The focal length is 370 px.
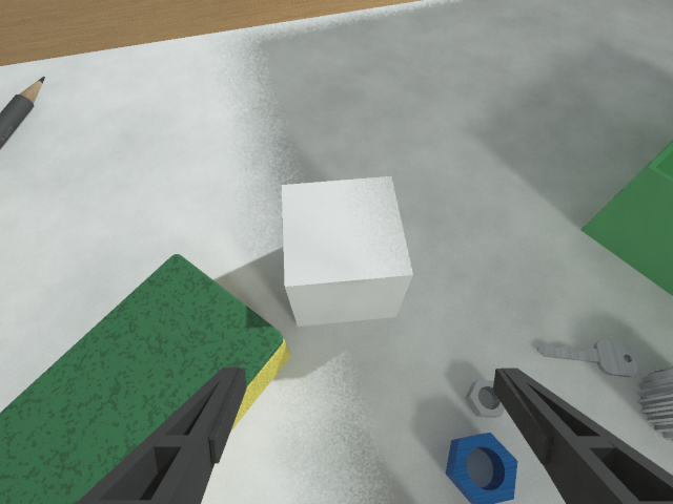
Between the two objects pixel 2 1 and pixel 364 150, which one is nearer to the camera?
pixel 364 150

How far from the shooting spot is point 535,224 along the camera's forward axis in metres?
0.236

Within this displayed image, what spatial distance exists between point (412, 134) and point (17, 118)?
299 mm

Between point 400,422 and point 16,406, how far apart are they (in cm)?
16.8

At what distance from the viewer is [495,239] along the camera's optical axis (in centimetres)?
23.0

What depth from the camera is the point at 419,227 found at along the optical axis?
0.235m

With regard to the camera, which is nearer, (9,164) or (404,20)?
(9,164)

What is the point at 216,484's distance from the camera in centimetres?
16.8

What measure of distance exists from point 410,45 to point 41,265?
0.332 metres

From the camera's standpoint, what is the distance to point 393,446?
17.5cm

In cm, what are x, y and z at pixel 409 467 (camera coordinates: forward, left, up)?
(17.1, -3.4, -10.1)

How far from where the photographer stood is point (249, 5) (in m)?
1.676

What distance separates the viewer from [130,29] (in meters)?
1.589

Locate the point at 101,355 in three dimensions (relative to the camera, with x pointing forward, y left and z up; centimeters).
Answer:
(16.2, 10.4, -4.6)

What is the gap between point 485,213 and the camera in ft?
0.788

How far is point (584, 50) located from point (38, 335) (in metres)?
0.462

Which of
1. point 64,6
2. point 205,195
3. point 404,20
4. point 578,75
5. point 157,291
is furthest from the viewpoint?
point 64,6
